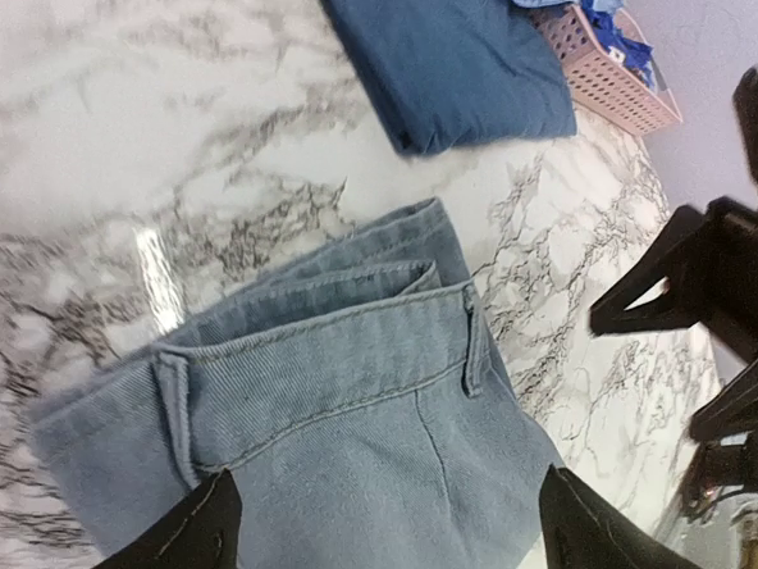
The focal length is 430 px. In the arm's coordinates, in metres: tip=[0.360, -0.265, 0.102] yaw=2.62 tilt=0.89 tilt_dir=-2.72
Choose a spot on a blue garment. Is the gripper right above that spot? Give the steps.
Blue garment: at (456, 67)
Where the gripper would land: (259, 447)
Offset right in the picture: about 0.136 m
Offset up in the picture: about 0.259 m
Picture right, in the arm's axes = (cos(yaw), sin(yaw)) = (cos(2.62), sin(2.62)) = (-0.867, 0.498)
Picture up, in the arm's axes = (-sin(yaw), cos(yaw)) = (-0.498, -0.867)
Move = offset right * picture right + offset up * picture up = 0.136 * (-0.867, 0.498) + 0.259 * (-0.498, -0.867) = (-0.247, -0.157) m
New position = tip + move = (0.360, -0.265) + (-0.247, -0.157) = (0.113, -0.422) m
Distance to move = sqrt((-0.247)^2 + (-0.157)^2) = 0.293 m
Lined up (within 0.02 m)? 0.293 >= 0.02, so no
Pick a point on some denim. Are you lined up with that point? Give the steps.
Denim: at (345, 383)
Where the gripper would land: (259, 447)
Offset right in the picture: about 0.039 m
Offset up in the picture: about 0.028 m
Picture right, in the arm's axes = (cos(yaw), sin(yaw)) = (cos(2.62), sin(2.62)) = (-0.867, 0.498)
Picture up, in the arm's axes = (-sin(yaw), cos(yaw)) = (-0.498, -0.867)
Move = offset right * picture right + offset up * picture up = 0.039 * (-0.867, 0.498) + 0.028 * (-0.498, -0.867) = (-0.048, -0.005) m
New position = tip + move = (0.360, -0.265) + (-0.048, -0.005) = (0.312, -0.270) m
Distance to move = sqrt((-0.048)^2 + (-0.005)^2) = 0.048 m
Lined up (within 0.02 m)? 0.048 >= 0.02, so no
